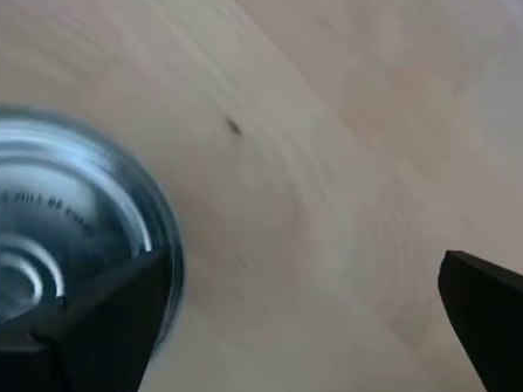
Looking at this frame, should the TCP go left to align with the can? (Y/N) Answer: Y
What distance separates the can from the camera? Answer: 10.6cm
